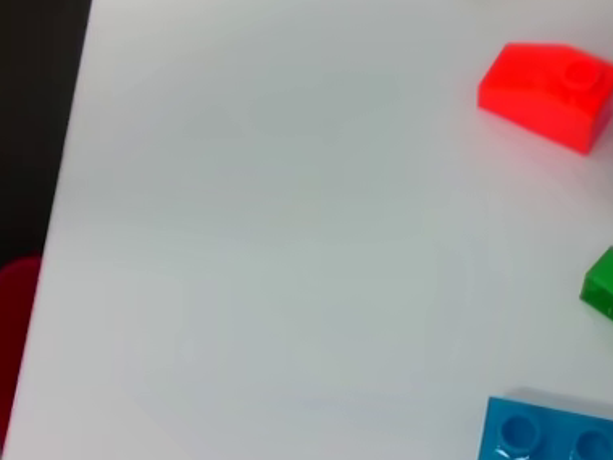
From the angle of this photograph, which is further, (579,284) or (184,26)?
(184,26)

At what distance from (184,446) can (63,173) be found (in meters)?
0.087

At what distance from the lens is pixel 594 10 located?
267 millimetres

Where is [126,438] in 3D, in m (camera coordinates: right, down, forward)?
(-0.044, 0.051, 0.240)

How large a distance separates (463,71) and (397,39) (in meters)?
0.022

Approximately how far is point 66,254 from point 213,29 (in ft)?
0.256

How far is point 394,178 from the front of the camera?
10.10 inches

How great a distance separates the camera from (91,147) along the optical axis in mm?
278

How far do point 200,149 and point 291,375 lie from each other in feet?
0.232

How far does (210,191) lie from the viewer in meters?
0.265

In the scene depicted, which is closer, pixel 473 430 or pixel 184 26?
pixel 473 430

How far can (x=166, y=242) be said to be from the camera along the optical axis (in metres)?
0.261

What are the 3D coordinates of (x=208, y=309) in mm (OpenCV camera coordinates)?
(-25, 20, 250)

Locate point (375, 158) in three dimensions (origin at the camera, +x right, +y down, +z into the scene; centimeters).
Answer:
(1.8, -1.9, 26.0)

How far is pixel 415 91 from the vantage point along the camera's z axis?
0.266 m

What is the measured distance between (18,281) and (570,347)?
1.878 feet

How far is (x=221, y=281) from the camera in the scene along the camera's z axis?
9.96 inches

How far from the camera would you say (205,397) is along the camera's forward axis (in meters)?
0.241

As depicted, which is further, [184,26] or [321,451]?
[184,26]

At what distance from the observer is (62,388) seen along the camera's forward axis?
0.815ft

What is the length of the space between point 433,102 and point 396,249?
44 millimetres
